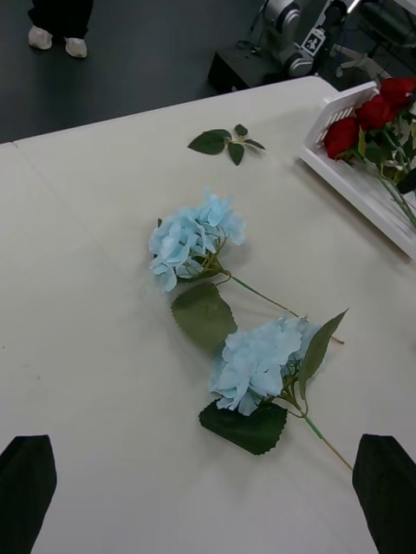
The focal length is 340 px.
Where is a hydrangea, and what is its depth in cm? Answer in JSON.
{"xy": [181, 243], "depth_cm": 40.6}
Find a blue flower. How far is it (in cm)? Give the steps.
Pixel: (246, 370)
Edge pixels: (233, 409), (272, 321)
Size in the image = √((272 − 233)² + (409 − 321)²) = 96 px
True size ≈ 10.3 cm
Distance from the camera = focal length × true size ÷ size in the image = 340 × 10.3 ÷ 96 = 36.5 cm
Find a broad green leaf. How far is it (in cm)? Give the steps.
Pixel: (263, 429)
Edge pixels: (212, 403), (279, 436)
Size in the image = √((279 − 212)² + (436 − 403)²) = 75 px
True size ≈ 8.1 cm
Distance from the camera = focal length × true size ÷ size in the image = 340 × 8.1 ÷ 75 = 36.7 cm
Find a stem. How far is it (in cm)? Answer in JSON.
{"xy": [236, 280], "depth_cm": 48.7}
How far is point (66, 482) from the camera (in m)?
0.306
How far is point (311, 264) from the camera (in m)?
0.560
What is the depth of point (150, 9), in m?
2.515
